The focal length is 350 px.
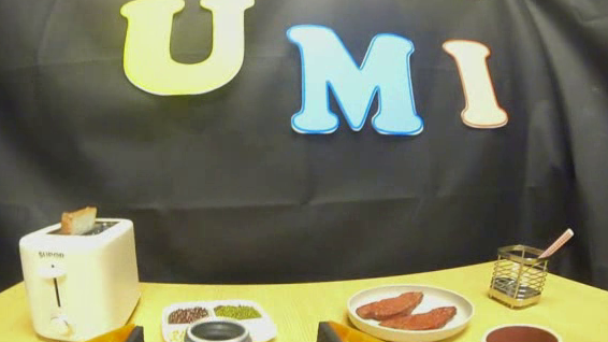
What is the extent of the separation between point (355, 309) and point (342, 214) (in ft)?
0.88

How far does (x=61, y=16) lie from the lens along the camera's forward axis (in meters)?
0.63

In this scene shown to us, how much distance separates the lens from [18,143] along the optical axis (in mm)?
594

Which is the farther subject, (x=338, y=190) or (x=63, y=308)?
(x=338, y=190)

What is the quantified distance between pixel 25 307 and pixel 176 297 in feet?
0.87

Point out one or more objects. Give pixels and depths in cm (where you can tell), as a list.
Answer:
- white toaster (77, 280): 31.9 cm
- wire holder (519, 276)

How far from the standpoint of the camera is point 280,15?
75.3 cm

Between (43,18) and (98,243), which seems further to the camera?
(43,18)

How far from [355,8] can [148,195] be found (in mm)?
710

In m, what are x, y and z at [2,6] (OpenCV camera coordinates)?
(-0.773, -0.548, 0.588)

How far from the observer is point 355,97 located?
2.509ft

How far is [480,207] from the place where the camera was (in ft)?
2.70

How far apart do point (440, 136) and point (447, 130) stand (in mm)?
28

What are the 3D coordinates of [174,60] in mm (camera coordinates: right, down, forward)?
(-267, -277, 688)

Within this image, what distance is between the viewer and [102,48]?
2.135 feet

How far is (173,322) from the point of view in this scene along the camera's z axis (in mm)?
408

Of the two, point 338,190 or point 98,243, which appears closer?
point 98,243

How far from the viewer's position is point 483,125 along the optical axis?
2.808ft
